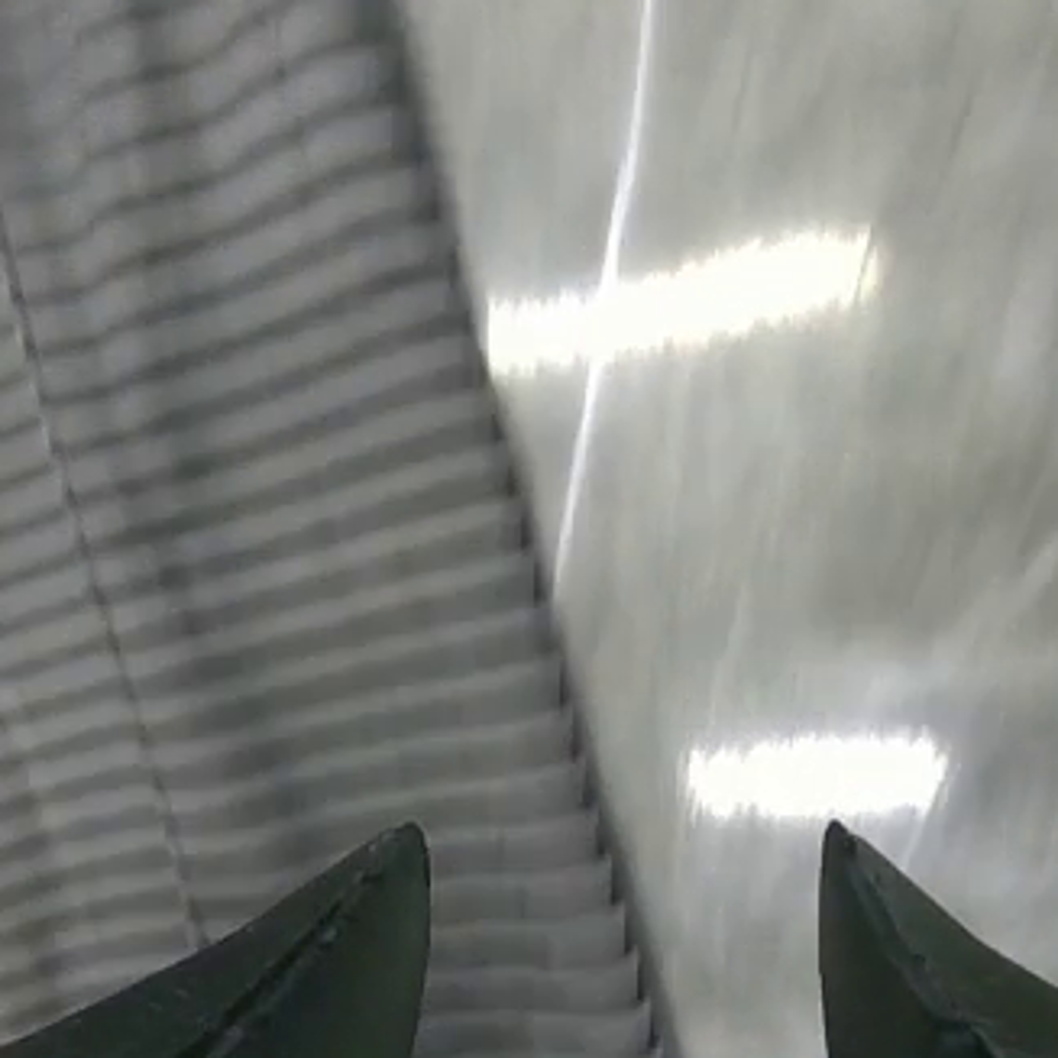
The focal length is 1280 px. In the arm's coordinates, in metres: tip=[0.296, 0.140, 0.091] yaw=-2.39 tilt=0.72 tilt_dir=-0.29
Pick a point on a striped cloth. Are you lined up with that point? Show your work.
Striped cloth: at (66, 234)
Where the gripper would land, going straight down: (819, 702)
Gap right in the picture ≈ -0.157 m
Gap up in the picture ≈ 0.081 m
Picture right, in the arm's axes = (cos(yaw), sin(yaw)) = (cos(-2.39), sin(-2.39)) = (-0.731, -0.683)
Picture up, in the arm's axes = (-sin(yaw), cos(yaw)) = (0.683, -0.731)
Move = gap right × picture right + gap up × picture up = -0.157 × (-0.731, -0.683) + 0.081 × (0.683, -0.731) = (0.170, 0.048) m
Goal = tip + move = (0.296, 0.140) + (0.170, 0.048) = (0.466, 0.188) m
Length of the move = √(0.170² + 0.048²) = 0.177 m
Lined up (within 0.02 m)? 0.177 ≥ 0.02, so no
